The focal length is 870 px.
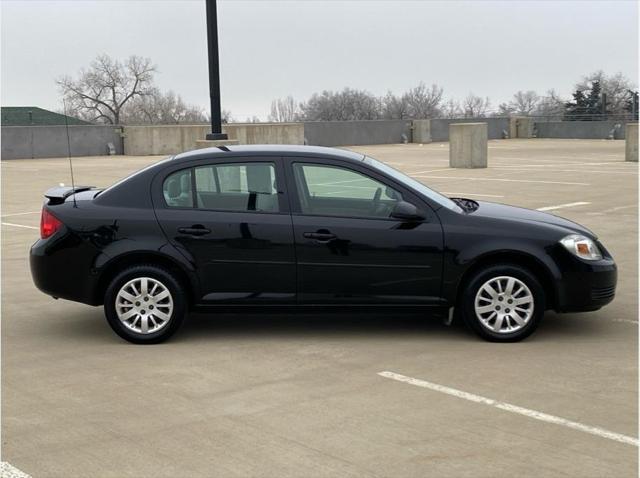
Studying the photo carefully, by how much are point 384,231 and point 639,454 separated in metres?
2.77

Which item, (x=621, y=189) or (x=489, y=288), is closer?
(x=489, y=288)

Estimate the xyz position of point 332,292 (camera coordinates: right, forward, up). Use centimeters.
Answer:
(10, 677, -41)

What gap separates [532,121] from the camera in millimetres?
53344

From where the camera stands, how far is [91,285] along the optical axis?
22.3 feet

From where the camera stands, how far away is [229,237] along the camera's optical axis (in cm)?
674

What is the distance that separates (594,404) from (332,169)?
8.91 ft

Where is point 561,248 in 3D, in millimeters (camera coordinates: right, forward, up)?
(1877, 6789, -74)

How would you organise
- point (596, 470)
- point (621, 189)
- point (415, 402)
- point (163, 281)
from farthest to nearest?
point (621, 189)
point (163, 281)
point (415, 402)
point (596, 470)

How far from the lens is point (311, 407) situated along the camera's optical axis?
17.2ft

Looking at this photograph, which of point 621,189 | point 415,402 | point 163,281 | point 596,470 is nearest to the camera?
point 596,470

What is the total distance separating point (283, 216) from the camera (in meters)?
6.78

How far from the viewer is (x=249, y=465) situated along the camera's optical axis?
4.35 m

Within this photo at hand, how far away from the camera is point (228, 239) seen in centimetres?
674

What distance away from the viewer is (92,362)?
6.32 metres

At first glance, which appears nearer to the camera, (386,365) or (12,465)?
(12,465)

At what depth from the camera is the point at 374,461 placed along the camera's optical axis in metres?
4.40

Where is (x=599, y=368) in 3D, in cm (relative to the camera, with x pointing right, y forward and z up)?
(195, 609, -90)

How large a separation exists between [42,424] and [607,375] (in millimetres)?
3659

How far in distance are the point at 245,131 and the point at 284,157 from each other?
2907 centimetres

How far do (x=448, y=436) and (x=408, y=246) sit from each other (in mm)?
2207

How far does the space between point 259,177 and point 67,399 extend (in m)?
2.35

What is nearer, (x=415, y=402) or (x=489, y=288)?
(x=415, y=402)
